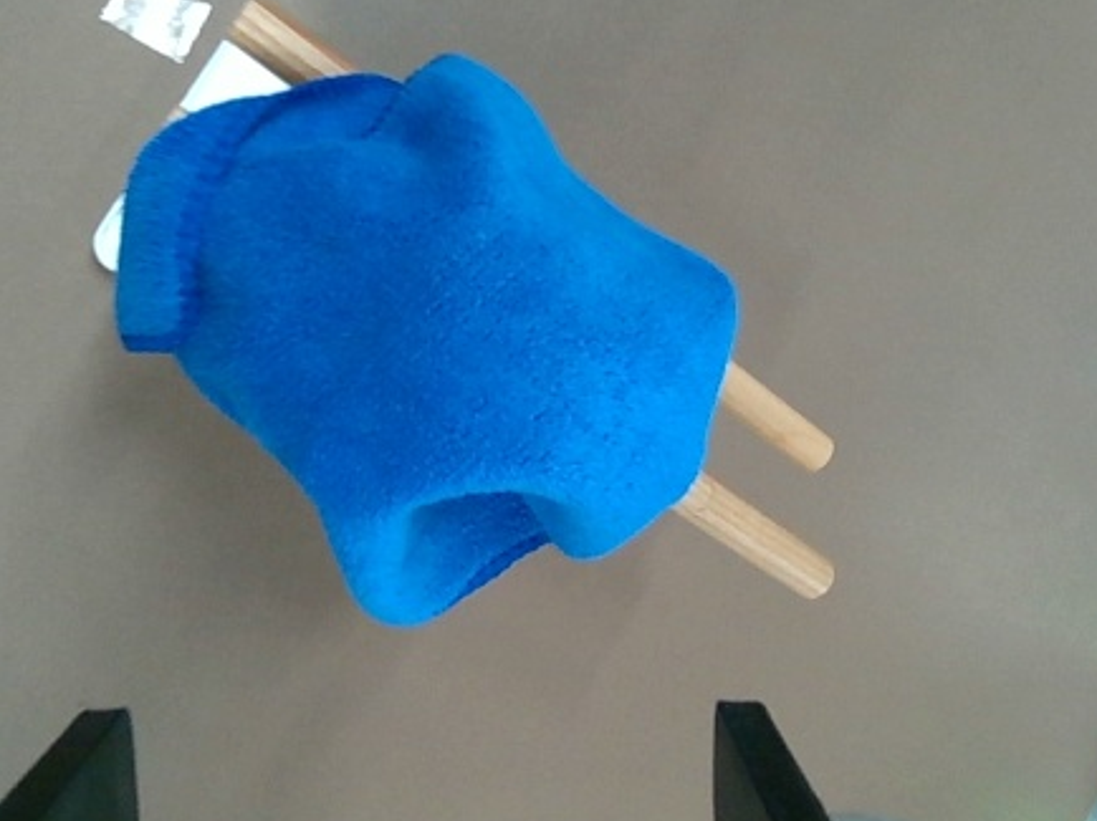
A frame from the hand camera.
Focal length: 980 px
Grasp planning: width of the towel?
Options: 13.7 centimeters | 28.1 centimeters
13.7 centimeters
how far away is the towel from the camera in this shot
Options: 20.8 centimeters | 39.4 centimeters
20.8 centimeters
